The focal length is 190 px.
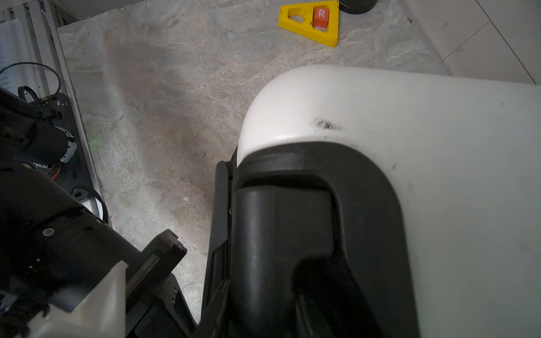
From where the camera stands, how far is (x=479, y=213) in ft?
0.240

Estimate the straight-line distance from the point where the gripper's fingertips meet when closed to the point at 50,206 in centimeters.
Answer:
15.4

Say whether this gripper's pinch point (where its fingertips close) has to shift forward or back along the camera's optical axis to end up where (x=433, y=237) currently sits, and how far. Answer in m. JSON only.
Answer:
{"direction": "back", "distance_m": 0.024}

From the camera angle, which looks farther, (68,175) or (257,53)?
(257,53)

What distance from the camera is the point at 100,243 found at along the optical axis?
13.4 centimetres

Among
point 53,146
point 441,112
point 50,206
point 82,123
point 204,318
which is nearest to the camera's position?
point 204,318

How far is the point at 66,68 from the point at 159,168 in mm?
286

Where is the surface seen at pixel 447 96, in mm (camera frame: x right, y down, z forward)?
(81, -33, 83)

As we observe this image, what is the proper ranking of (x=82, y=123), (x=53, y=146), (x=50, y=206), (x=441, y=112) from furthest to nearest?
1. (x=82, y=123)
2. (x=53, y=146)
3. (x=50, y=206)
4. (x=441, y=112)

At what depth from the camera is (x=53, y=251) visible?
118 millimetres

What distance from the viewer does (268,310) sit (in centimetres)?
6.2

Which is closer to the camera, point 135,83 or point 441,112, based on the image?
point 441,112

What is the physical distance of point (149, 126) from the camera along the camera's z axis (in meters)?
0.366

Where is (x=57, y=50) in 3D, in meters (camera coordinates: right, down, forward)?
(-0.429, -0.242, 0.393)

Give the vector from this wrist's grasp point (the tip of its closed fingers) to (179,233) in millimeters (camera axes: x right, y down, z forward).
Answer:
(-146, 43, 232)

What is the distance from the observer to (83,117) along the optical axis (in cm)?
36.5

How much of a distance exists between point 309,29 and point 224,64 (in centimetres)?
19.7

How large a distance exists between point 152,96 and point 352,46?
17.30 inches

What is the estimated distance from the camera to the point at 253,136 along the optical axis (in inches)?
3.29

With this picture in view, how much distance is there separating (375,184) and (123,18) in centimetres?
59.4

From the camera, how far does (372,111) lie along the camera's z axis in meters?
0.078

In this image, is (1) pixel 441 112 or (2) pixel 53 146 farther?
(2) pixel 53 146

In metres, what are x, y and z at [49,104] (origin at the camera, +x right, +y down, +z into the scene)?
(-0.397, -0.124, 0.349)

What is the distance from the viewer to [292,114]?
0.078 metres

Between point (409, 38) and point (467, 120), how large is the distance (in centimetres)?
48.3

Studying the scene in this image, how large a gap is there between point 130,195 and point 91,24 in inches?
14.75

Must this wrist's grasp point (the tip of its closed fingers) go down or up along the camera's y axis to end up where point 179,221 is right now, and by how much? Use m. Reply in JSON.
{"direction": "down", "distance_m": 0.025}
